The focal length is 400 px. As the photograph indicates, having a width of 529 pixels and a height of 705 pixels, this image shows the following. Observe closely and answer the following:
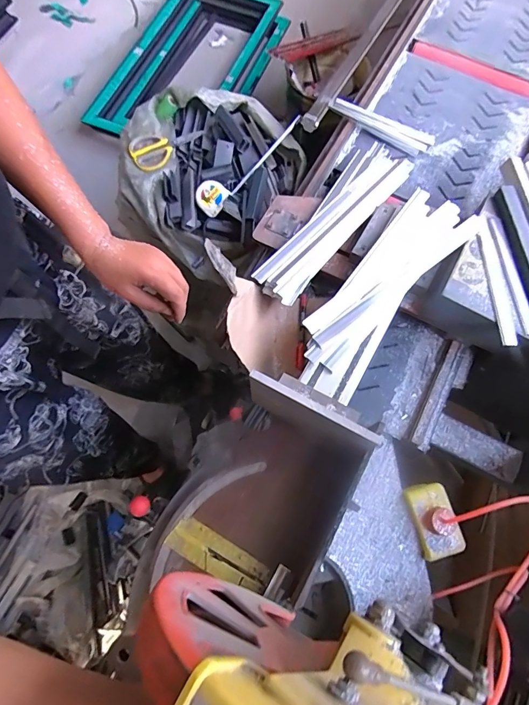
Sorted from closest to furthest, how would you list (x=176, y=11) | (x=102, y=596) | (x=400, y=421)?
(x=400, y=421) < (x=102, y=596) < (x=176, y=11)

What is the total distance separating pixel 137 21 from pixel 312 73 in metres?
1.124

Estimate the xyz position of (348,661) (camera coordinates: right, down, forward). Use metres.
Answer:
(0.046, 0.170, 0.211)

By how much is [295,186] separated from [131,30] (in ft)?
5.856

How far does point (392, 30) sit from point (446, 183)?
1.343 metres

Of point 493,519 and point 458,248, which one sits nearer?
point 458,248

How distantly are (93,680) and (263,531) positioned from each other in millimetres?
274

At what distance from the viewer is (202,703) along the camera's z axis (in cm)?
16.8

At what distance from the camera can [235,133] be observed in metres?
0.908

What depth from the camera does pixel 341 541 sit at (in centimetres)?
54.5

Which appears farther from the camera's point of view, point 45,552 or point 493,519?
point 45,552

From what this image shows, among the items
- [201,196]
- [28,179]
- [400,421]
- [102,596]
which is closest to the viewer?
[28,179]

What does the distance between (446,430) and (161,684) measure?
1.934 feet

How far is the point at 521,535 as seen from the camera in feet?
2.910

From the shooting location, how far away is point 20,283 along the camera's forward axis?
1.380ft

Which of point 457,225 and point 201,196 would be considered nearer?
point 457,225

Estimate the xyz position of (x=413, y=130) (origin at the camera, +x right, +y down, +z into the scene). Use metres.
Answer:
(0.311, -0.459, 0.844)

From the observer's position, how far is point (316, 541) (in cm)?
60.1

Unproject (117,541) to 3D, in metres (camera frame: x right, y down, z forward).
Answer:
(-0.432, 0.560, 1.163)

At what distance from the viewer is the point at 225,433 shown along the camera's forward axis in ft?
4.122

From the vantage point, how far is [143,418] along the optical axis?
1319 millimetres

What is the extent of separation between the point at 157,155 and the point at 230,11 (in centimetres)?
155.6

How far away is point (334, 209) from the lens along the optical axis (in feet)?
2.271
